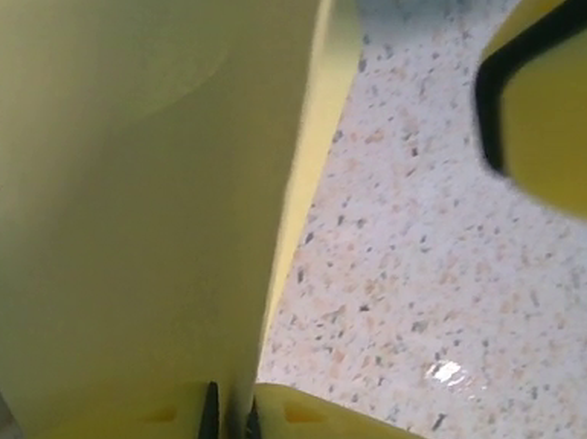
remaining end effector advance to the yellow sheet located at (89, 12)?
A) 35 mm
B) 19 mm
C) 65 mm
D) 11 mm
A) 35 mm
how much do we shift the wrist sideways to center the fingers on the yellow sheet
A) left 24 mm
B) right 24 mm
A) left 24 mm
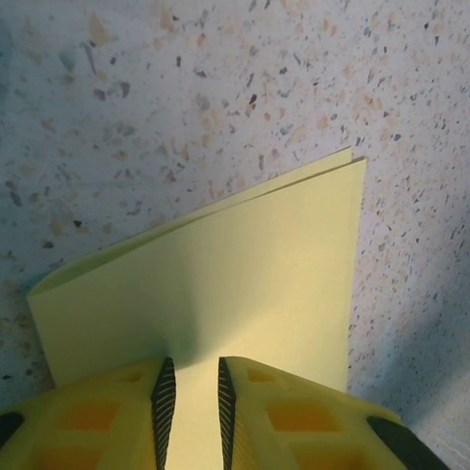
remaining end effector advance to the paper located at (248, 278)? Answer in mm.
17 mm.
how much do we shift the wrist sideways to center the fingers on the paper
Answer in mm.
Right 14 mm.
